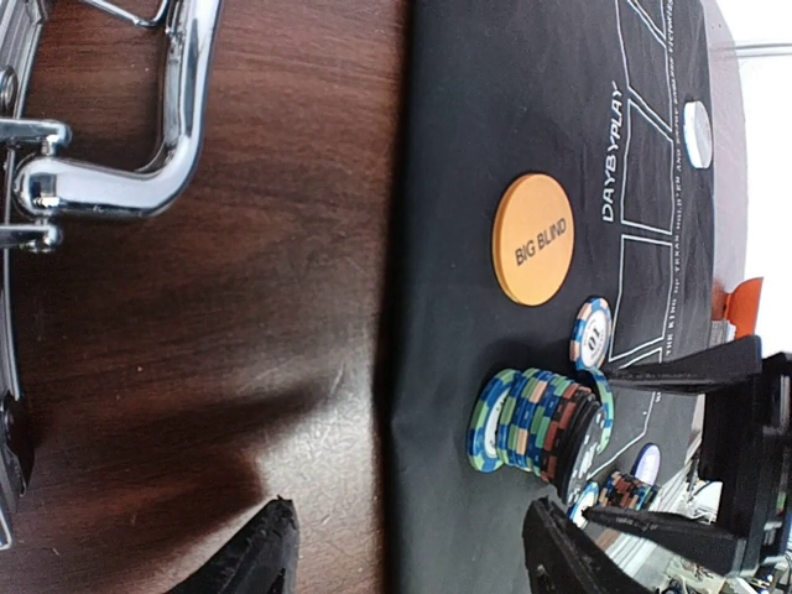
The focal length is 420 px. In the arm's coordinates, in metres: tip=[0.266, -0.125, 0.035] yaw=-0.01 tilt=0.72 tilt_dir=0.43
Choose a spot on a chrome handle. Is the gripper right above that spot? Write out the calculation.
Chrome handle: pixel (53, 186)
Where the gripper would land: (350, 473)
Offset right in the image ~ -0.065 m
Offset up in the image ~ 0.077 m
Image right, in the arm's axes = (cos(yaw), sin(yaw)) = (cos(-0.01), sin(-0.01)) = (1.000, -0.010)
Image up, in the arm's axes = (-sin(yaw), cos(yaw)) = (0.010, 1.000)
Move = offset right * image right + offset up * image up = -0.065 * (1.000, -0.010) + 0.077 * (0.010, 1.000) = (-0.064, 0.078) m
Goal = tip + move = (0.266, -0.125) + (-0.064, 0.078) = (0.202, -0.047) m
Length of the move = sqrt((-0.064)**2 + 0.078**2) = 0.101 m
Lined up (within 0.02 m)? 0.101 >= 0.02, so no
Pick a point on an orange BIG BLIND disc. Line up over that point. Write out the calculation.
Orange BIG BLIND disc: pixel (535, 223)
Where the gripper would land: (350, 473)
Offset right in the image ~ 0.073 m
Offset up in the image ~ 0.075 m
Image right, in the arm's axes = (cos(yaw), sin(yaw)) = (cos(-0.01), sin(-0.01)) = (1.000, -0.010)
Image up, in the arm's axes = (-sin(yaw), cos(yaw)) = (0.010, 1.000)
Move = offset right * image right + offset up * image up = 0.073 * (1.000, -0.010) + 0.075 * (0.010, 1.000) = (0.074, 0.074) m
Goal = tip + move = (0.266, -0.125) + (0.074, 0.074) = (0.340, -0.051) m
Length of the move = sqrt(0.074**2 + 0.074**2) = 0.105 m
Lined up before the move (within 0.02 m)? 0.105 >= 0.02, so no
